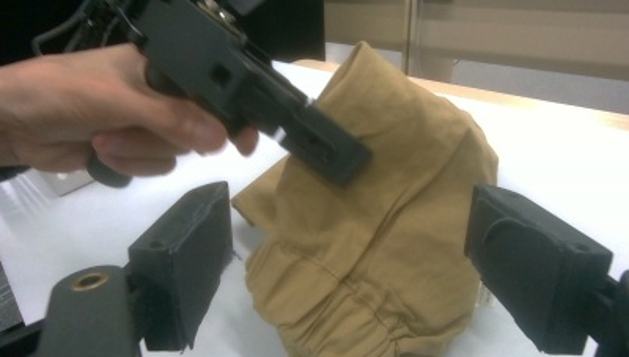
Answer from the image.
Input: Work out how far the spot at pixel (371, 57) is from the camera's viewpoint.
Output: 17.5cm
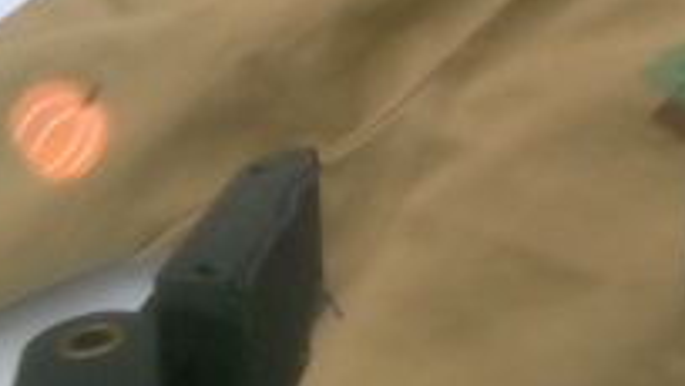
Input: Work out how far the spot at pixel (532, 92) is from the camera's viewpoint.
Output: 19.0cm
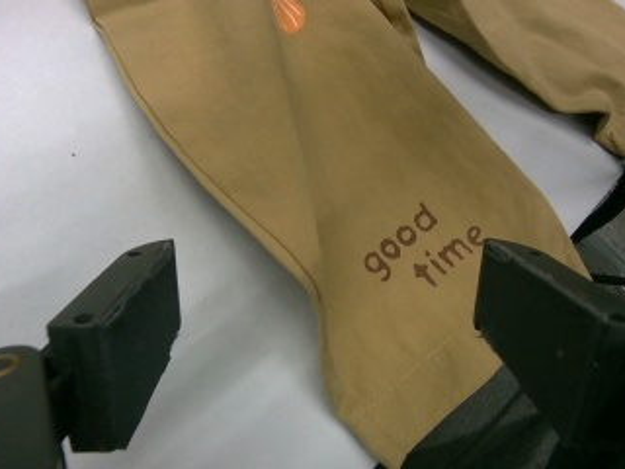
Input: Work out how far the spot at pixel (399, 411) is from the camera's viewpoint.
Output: 15.1cm
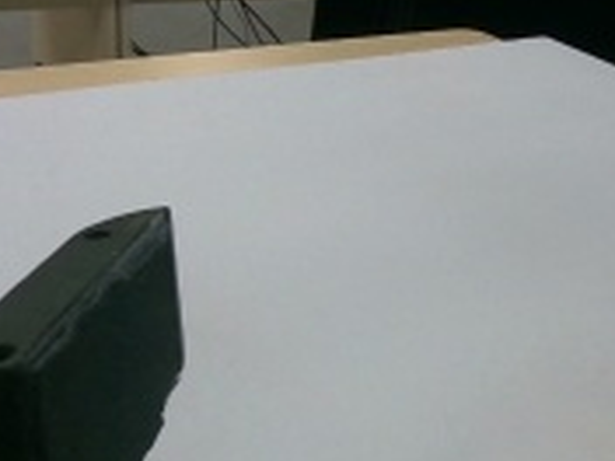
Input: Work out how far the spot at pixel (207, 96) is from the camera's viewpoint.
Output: 50.5cm
